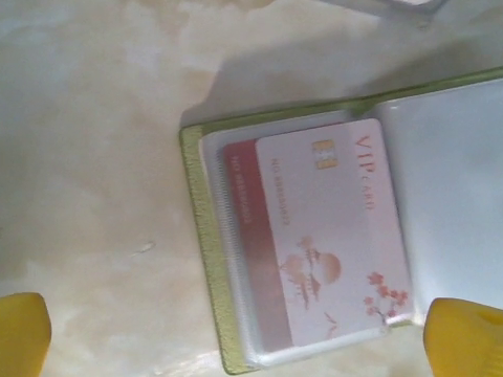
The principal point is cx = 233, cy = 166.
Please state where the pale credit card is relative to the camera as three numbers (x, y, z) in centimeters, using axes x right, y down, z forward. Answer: (3.7, 0.3, 16.5)
